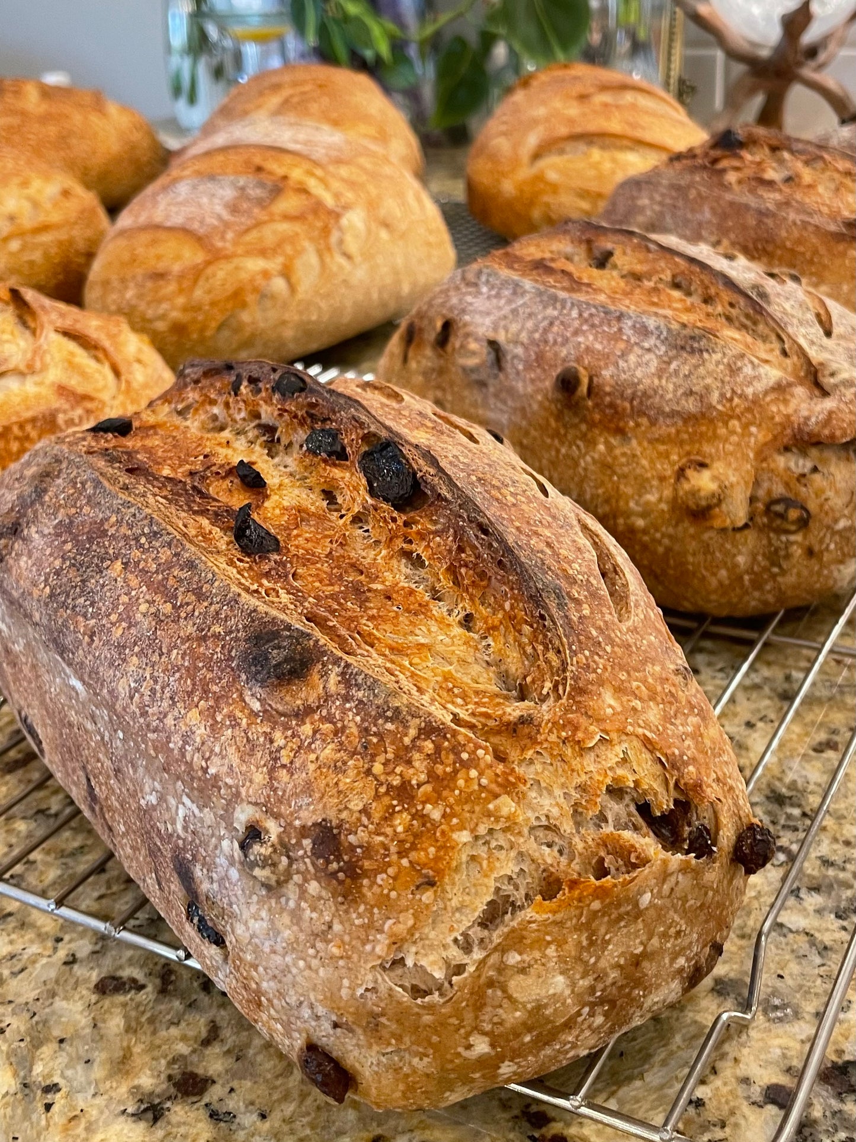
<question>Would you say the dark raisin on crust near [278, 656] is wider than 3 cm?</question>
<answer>No</answer>
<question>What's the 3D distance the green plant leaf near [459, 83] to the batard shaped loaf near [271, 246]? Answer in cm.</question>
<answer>37.6 cm</answer>
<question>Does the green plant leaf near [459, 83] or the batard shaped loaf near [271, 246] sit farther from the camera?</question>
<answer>The green plant leaf</answer>
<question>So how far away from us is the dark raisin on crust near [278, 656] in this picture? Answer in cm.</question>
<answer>43.7 cm</answer>
